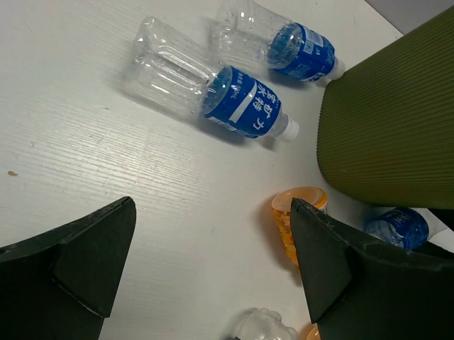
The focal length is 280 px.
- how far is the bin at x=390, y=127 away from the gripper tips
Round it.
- 27 centimeters
